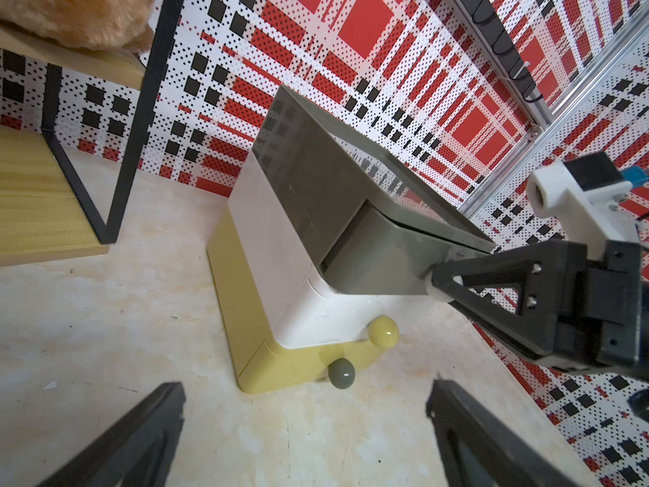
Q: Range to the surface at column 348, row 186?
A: Approximately 7.5 inches
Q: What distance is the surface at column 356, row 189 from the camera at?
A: Approximately 7.3 inches
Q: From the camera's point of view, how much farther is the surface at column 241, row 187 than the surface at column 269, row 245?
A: Approximately 2.3 inches
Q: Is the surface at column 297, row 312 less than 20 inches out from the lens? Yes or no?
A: Yes
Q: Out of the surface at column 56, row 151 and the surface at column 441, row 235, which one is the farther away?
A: The surface at column 56, row 151
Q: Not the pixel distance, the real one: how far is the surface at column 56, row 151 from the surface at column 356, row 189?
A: Approximately 14.7 inches
